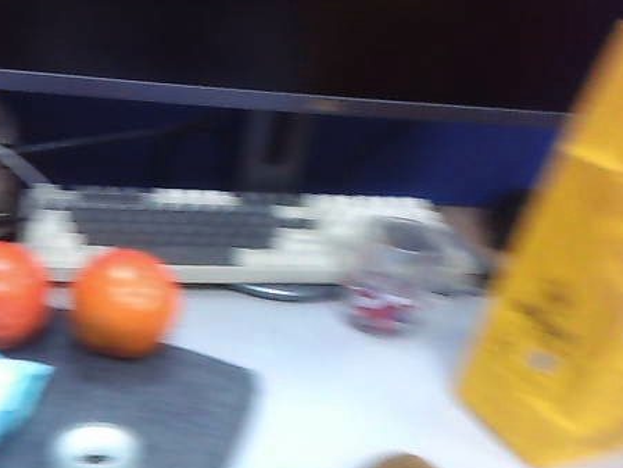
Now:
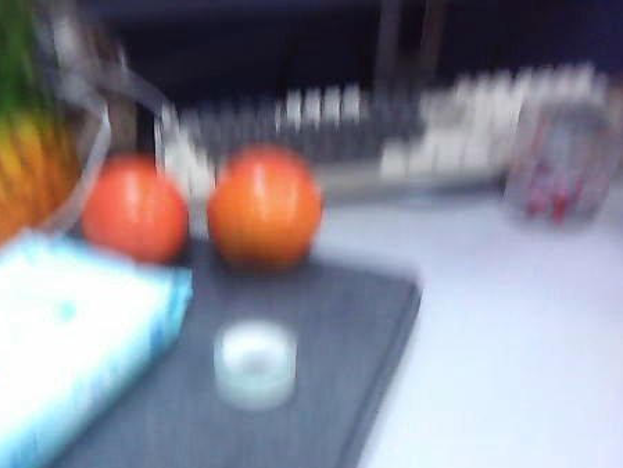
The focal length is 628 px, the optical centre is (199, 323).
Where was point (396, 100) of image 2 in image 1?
[258, 201]
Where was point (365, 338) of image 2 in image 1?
[204, 438]
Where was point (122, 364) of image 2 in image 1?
out of view
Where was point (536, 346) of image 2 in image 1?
[351, 453]
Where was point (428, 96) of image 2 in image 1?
[285, 204]
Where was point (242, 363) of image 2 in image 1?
[82, 461]
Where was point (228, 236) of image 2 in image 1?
[85, 325]
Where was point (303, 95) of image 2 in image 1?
[176, 181]
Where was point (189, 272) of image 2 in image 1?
[44, 354]
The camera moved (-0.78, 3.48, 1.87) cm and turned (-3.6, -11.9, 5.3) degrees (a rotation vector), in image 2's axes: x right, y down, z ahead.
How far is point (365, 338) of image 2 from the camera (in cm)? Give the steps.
Match in image 1: (204, 438)
Lens distortion: small
Corrected for the turn = (204, 438) rotated by (3.6, 11.9, -5.3) degrees = (345, 393)
Shift in y = 393 − 338 = 55 px
Pixels from centre = 393 − 323 = 70 px
Depth = (focal length × move down − pixels from centre × move ahead) ÷ shift = (628 × 3.48 − 70 × 1.87) ÷ 55 = (2185.44 − 130.9) ÷ 55 = 2054.54 ÷ 55 = 37.4 cm
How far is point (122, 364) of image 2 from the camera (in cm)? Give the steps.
Match in image 1: out of view, so can't triangulate
Estimated depth ≈ 33.7 cm
